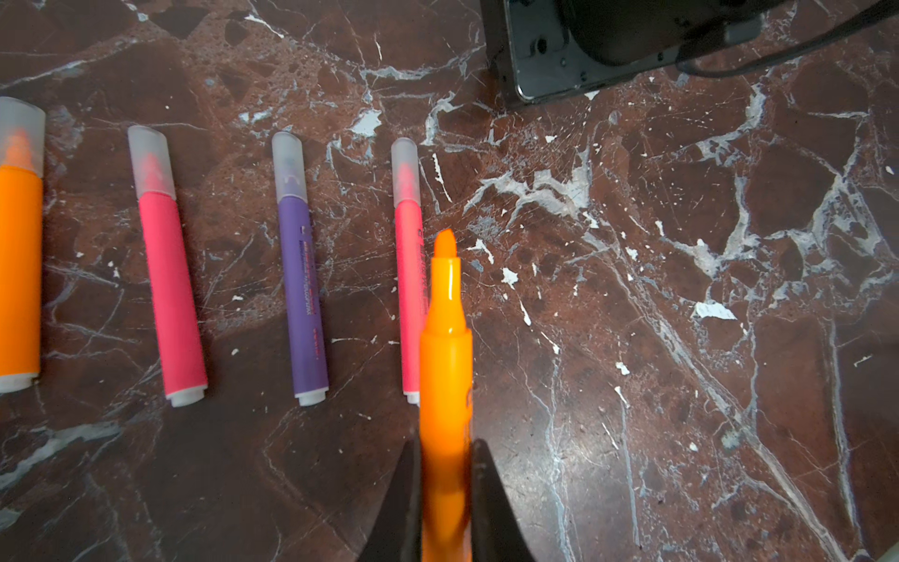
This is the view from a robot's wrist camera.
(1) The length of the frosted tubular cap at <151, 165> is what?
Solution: 1.4 inches
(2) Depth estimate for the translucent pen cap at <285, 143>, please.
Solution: 6.8 inches
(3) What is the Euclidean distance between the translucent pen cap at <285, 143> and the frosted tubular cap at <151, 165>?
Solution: 2.6 inches
